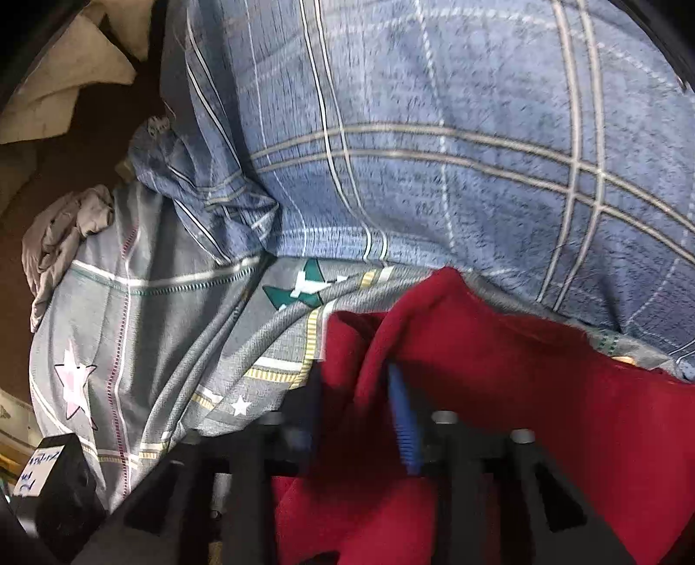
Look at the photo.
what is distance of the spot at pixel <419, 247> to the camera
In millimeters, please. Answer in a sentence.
From where the picture was taken, the spot at pixel <419, 247> is about 158 millimeters away.

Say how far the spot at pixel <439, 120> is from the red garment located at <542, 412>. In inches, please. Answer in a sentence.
The real-world distance between the spot at pixel <439, 120> and the red garment located at <542, 412> is approximately 5.9 inches.

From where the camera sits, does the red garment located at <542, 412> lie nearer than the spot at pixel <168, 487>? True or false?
false

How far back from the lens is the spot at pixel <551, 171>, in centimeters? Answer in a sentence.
Relative to the camera, the spot at pixel <551, 171> sits at a depth of 8.1 centimeters.

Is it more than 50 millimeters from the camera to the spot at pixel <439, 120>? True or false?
true

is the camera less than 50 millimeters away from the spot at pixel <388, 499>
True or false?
false

